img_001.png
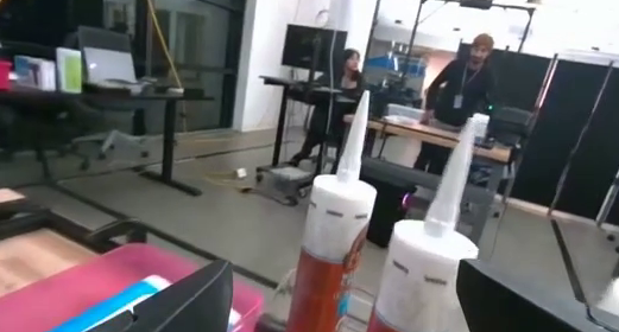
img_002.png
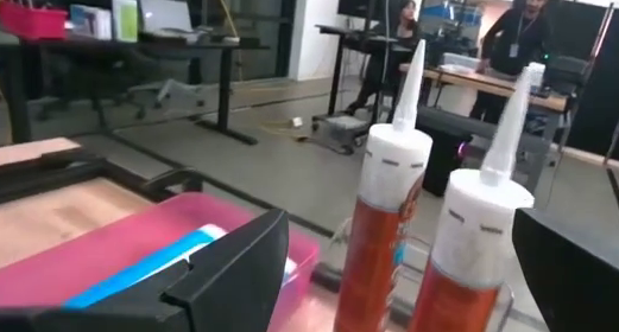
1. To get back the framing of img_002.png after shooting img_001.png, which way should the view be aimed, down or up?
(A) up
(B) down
(B) down
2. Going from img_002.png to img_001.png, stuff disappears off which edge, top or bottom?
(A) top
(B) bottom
(B) bottom
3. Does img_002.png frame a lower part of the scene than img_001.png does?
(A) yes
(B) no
(A) yes
